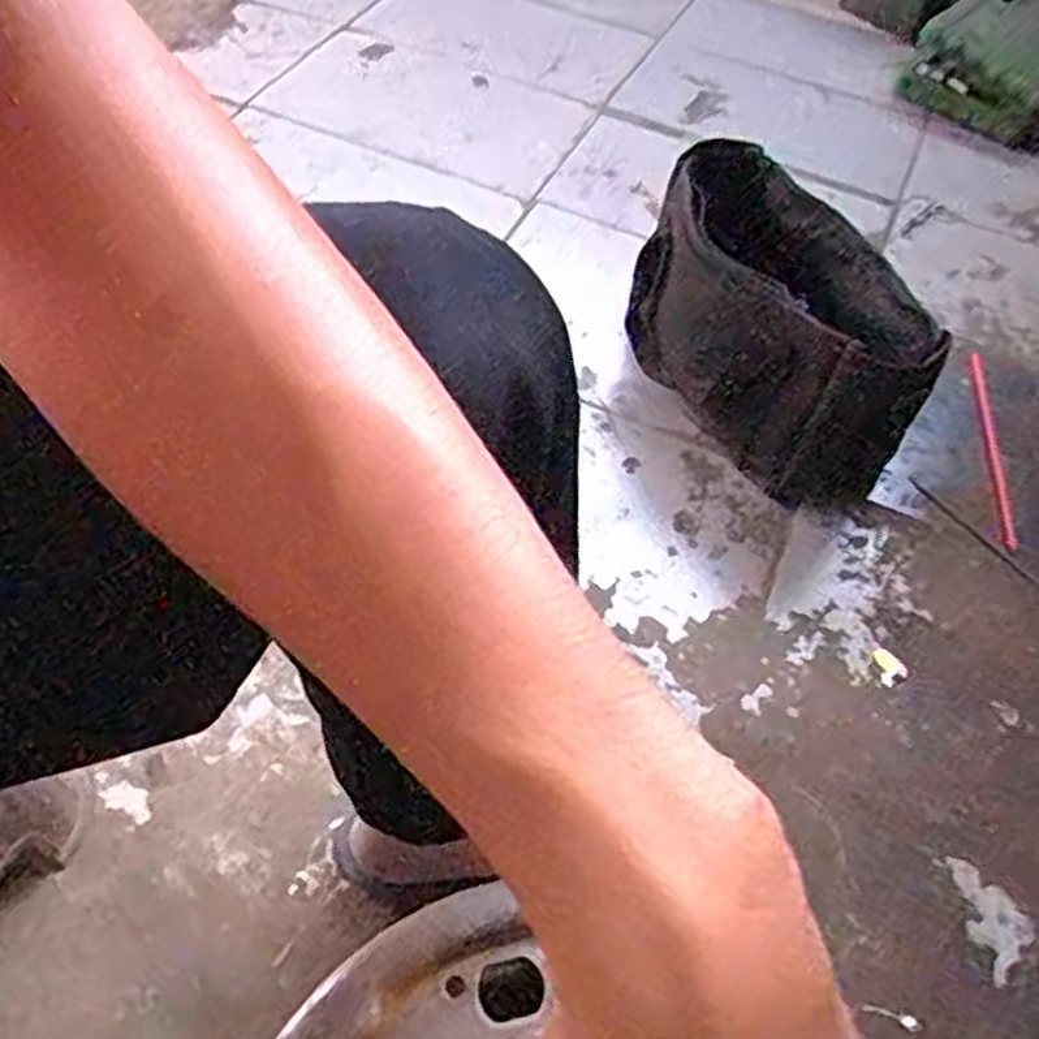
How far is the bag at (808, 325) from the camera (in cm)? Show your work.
Edges: (661, 208), (899, 448)
Physical size ≈ 31.8 cm
Apparent size = sqrt((899 - 661)^2 + (448 - 208)^2) = 338 px
Focal length ≈ 930 px
Distance = focal length * physical size / apparent size = 930 * 31.8 / 338 = 87.5 cm
